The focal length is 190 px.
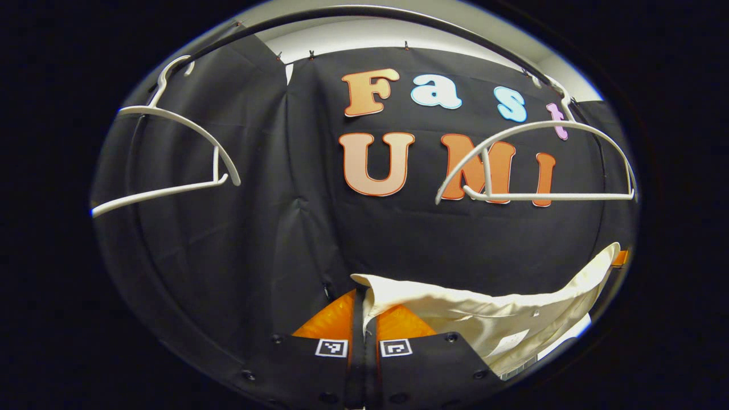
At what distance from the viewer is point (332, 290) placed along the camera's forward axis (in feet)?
3.324

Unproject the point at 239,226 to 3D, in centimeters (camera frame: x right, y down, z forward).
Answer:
(-43.8, 7.6, 53.3)

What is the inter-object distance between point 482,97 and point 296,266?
127.1cm

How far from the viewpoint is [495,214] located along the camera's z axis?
24.68 inches

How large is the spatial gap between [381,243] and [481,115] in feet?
2.661

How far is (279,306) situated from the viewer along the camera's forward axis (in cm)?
64.7

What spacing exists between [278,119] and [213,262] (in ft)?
2.477

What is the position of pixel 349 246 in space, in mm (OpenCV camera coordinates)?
(-68, 218, 892)

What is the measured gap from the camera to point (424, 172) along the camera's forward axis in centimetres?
70.0

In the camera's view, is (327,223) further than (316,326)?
Yes

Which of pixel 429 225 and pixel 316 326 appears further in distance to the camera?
pixel 429 225

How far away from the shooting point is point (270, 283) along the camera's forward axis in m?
0.641

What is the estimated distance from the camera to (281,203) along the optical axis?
75.5 centimetres

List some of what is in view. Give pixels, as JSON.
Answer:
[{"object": "bare hanger", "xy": [535, 165]}, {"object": "cream garment", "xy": [501, 310]}]

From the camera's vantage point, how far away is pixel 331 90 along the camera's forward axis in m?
0.728

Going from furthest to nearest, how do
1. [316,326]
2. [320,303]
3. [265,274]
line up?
1. [320,303]
2. [265,274]
3. [316,326]

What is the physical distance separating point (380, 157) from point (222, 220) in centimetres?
66.5

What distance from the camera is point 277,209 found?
73.2cm
